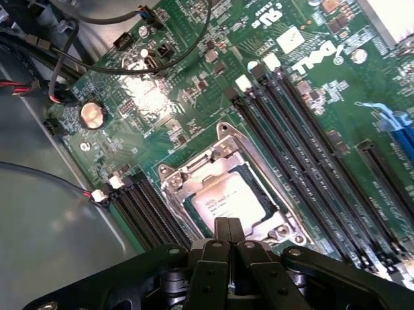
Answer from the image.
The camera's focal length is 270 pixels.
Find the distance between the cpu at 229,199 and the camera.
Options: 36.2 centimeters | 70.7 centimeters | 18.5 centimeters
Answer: 18.5 centimeters
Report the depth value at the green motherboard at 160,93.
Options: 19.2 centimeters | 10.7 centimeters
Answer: 19.2 centimeters
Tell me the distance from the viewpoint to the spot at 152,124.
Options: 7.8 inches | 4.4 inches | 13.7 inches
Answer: 7.8 inches
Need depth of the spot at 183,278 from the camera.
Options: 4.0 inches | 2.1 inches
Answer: 4.0 inches
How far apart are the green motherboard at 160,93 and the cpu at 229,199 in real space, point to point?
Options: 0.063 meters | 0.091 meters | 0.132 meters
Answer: 0.091 meters
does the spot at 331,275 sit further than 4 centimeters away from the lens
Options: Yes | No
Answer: Yes
